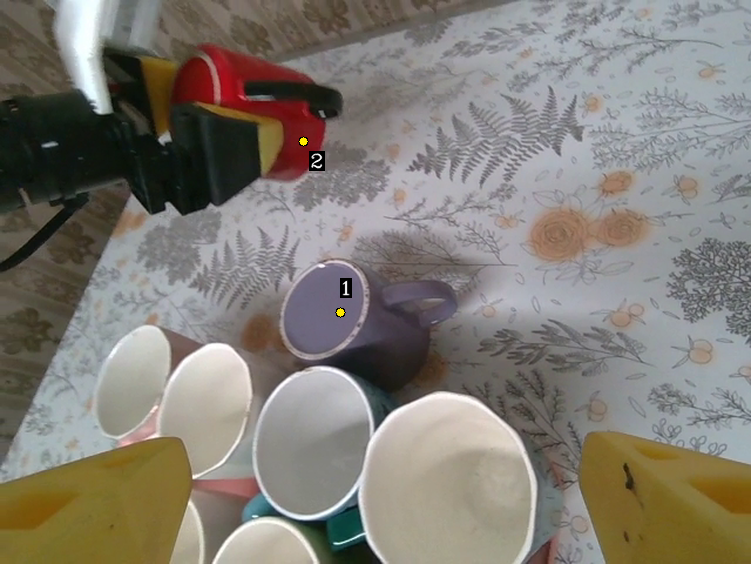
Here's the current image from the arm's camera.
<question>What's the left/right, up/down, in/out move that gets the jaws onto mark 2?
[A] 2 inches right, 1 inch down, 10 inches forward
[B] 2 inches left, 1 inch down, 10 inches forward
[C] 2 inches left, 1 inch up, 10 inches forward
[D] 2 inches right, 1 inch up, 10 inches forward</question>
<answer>C</answer>
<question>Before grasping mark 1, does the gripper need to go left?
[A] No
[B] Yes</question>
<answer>B</answer>
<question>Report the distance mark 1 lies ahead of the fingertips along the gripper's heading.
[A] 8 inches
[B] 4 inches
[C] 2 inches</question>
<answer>A</answer>
